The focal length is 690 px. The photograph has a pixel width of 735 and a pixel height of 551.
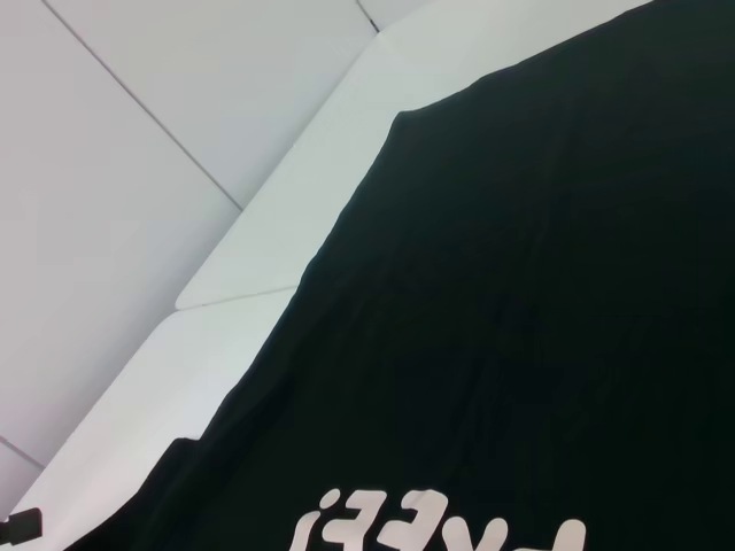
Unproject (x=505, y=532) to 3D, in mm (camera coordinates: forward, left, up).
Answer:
(304, -57, -110)

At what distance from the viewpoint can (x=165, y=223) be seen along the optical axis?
0.86 metres

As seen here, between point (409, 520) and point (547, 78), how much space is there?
0.42 m

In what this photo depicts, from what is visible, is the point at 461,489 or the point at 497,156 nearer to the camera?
the point at 461,489

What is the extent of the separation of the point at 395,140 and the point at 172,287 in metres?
0.34

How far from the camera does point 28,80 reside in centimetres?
76.6

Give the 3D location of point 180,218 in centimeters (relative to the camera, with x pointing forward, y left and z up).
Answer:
(87.8, 24.4, 7.5)

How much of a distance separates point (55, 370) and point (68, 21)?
1.292ft

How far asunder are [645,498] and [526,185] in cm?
27.2

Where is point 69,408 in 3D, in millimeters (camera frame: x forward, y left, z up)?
(775, 337, -144)

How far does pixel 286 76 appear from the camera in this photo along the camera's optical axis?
0.99m

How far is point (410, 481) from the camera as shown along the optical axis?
362mm

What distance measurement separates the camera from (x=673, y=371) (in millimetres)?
308

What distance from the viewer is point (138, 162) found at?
845 mm

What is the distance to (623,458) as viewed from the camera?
29.4cm

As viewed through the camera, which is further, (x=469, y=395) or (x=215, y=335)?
(x=215, y=335)

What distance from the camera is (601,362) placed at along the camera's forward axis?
33.8 cm

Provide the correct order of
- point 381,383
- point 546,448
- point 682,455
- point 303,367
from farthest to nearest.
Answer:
1. point 303,367
2. point 381,383
3. point 546,448
4. point 682,455

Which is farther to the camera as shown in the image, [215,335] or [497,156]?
[215,335]

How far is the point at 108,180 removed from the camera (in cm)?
81.9

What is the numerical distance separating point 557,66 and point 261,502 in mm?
437

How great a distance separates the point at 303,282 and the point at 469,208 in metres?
0.17

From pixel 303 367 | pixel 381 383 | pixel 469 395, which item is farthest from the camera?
pixel 303 367
